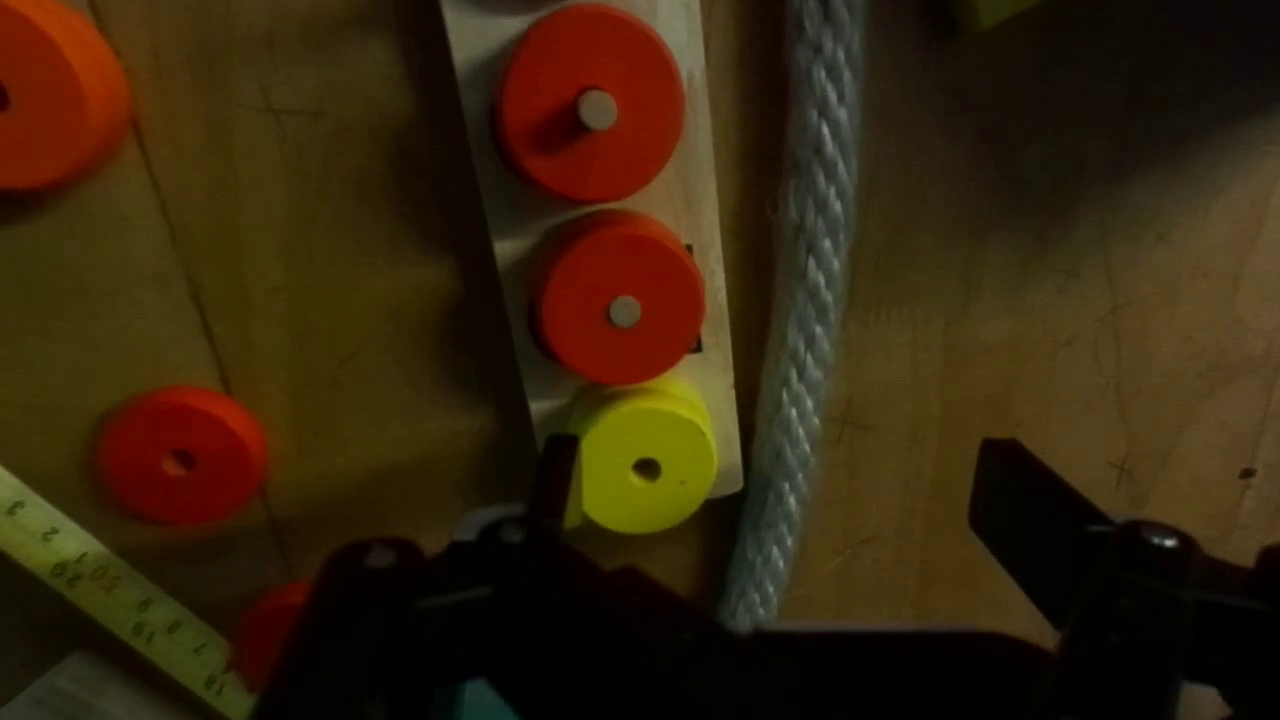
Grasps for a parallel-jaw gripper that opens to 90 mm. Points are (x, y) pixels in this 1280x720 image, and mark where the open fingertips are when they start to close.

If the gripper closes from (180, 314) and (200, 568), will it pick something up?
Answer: Yes

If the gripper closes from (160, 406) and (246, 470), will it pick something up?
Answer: No

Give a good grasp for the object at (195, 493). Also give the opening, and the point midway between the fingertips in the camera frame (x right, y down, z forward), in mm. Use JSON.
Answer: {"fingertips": [[80, 382], [291, 511]], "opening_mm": 58, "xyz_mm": [-116, 22, 188]}

